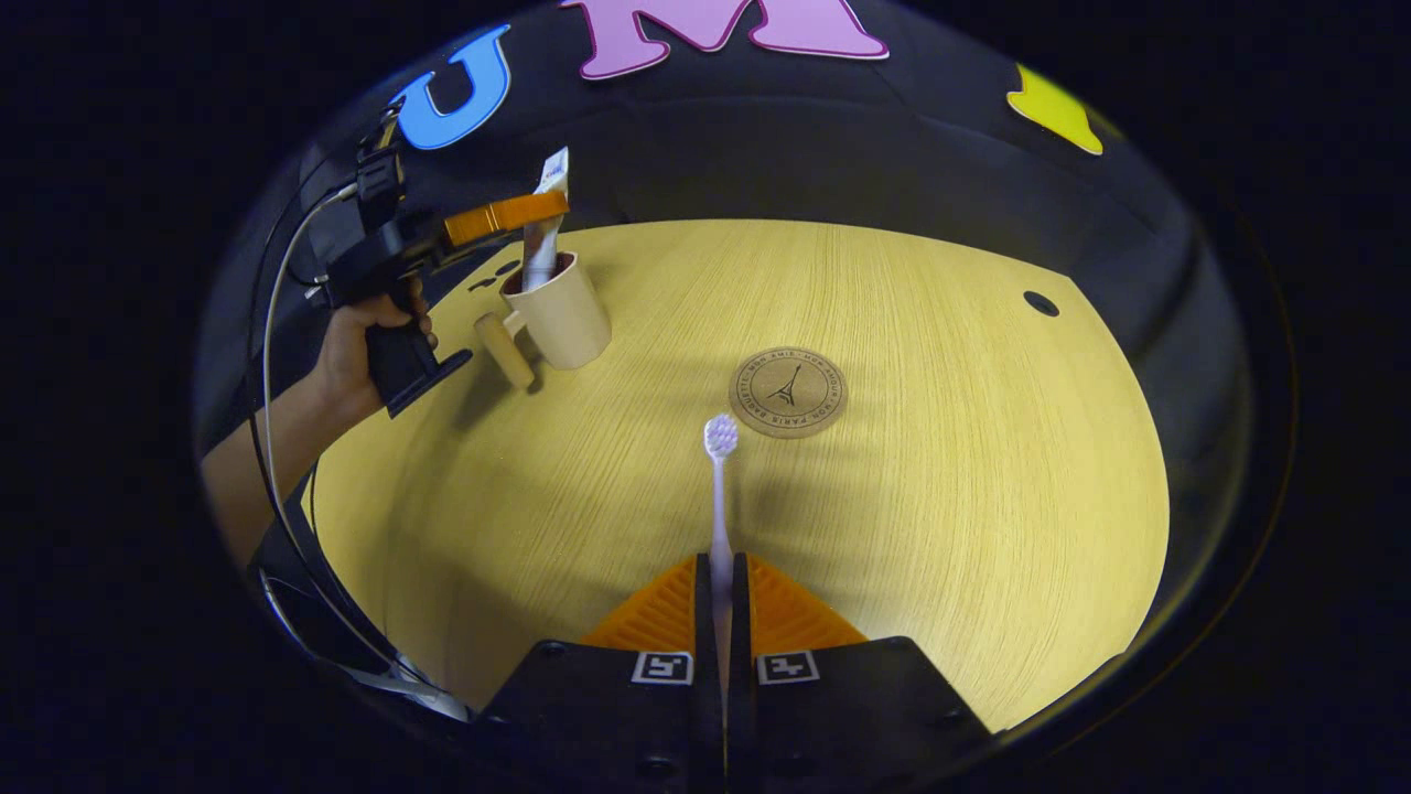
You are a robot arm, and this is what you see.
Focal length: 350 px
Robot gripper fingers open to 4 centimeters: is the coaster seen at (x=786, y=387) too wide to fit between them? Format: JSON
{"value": true}
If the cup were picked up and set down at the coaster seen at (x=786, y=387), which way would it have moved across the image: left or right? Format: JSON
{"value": "right"}
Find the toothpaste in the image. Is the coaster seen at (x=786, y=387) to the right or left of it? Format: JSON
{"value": "right"}
